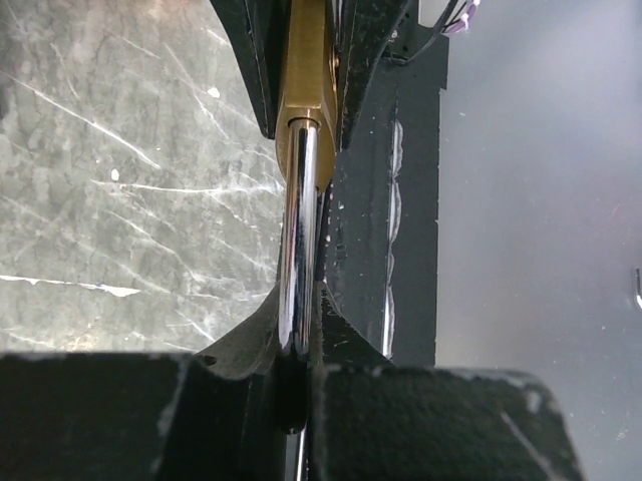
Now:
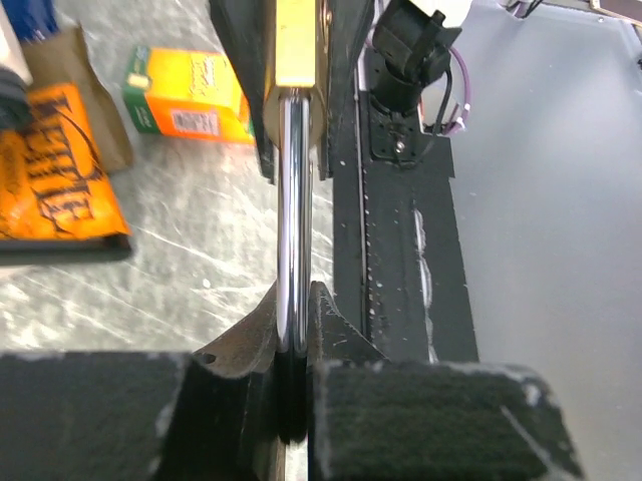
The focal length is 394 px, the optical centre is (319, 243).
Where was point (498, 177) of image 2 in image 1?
[491, 99]
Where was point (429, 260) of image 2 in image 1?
[402, 185]
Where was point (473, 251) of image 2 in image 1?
[451, 182]
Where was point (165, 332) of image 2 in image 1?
[48, 234]
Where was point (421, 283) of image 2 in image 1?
[389, 211]
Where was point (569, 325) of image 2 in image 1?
[529, 276]
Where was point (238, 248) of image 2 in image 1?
[164, 132]
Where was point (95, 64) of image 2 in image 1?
out of view
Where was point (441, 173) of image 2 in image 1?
[433, 81]
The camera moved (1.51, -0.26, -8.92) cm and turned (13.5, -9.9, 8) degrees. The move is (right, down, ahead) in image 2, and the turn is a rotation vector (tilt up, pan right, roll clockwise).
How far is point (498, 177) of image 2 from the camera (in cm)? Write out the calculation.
Same point in image 1: (491, 99)
Lens distortion: small
With the camera's turn undone = (491, 99) rotated by (-13.5, 9.9, -8) degrees = (548, 162)
Parallax in x = 548 - 498 = 50 px
Pixels from centre = 548 - 319 = 229 px
Depth = (focal length * move right - pixels from centre * move ahead) / parallax = (394 * 1.51 - 229 * (-8.92)) / 50 = (594.94 - (-2042.68)) / 50 = 2637.62 / 50 = 52.8 cm
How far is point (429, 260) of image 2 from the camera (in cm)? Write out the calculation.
Same point in image 1: (402, 185)
Lens distortion: small
With the camera's turn undone = (402, 185) rotated by (-13.5, 9.9, -8) degrees = (472, 261)
Parallax in x = 472 - 429 = 43 px
Pixels from centre = 472 - 319 = 153 px
Depth = (focal length * move right - pixels from centre * move ahead) / parallax = (394 * 1.51 - 153 * (-8.92)) / 43 = (594.94 - (-1364.76)) / 43 = 1959.7 / 43 = 45.6 cm
